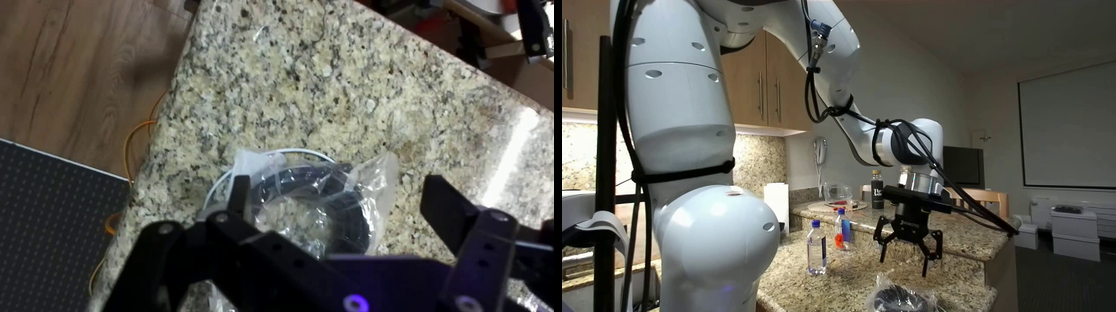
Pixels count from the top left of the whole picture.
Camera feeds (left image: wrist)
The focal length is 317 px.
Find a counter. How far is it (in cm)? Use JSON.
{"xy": [299, 95], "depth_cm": 29.4}
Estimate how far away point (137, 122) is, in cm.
105.7
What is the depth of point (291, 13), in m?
0.281
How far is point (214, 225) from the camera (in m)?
0.111
